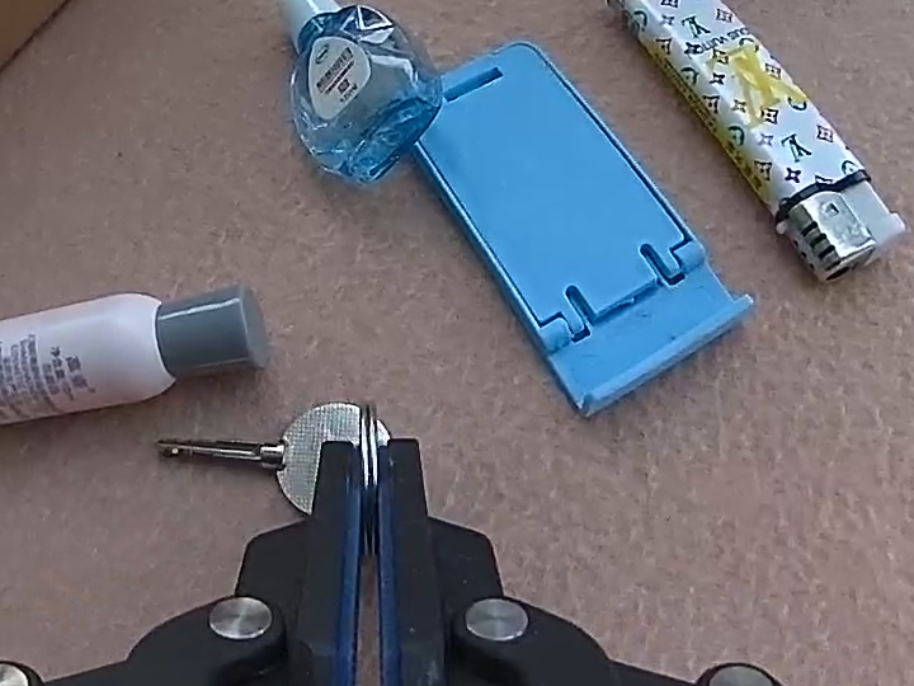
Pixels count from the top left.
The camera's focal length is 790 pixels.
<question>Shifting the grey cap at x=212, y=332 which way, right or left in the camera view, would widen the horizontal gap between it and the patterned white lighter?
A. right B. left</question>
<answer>B.</answer>
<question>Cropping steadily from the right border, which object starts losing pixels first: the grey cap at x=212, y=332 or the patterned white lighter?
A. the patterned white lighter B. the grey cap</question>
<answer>A.</answer>
